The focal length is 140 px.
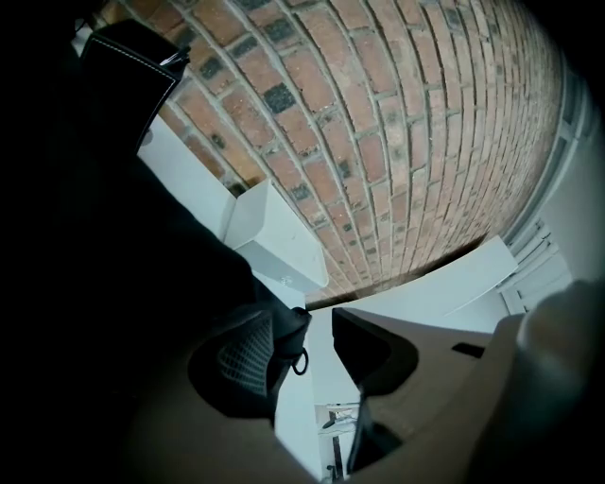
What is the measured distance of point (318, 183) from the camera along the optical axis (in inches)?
11.88

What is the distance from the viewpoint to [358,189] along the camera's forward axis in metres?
0.319

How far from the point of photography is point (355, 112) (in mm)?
191

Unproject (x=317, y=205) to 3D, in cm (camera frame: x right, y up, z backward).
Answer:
(3.5, 8.7, -34.6)

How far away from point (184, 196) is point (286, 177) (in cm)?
19.2

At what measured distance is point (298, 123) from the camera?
0.672 ft

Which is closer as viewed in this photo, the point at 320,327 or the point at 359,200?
the point at 359,200

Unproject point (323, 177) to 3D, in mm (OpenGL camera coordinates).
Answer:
(44, 137, -290)

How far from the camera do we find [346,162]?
26.6 centimetres

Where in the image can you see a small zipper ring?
(300,363)

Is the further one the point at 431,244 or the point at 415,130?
the point at 431,244

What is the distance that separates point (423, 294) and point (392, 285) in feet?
0.851

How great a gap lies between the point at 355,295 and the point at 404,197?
80.3cm

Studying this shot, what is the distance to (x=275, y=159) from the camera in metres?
0.251

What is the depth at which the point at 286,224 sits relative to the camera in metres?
0.264

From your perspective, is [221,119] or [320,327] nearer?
[221,119]

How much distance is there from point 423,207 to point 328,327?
0.811 metres

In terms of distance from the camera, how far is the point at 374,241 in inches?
19.17
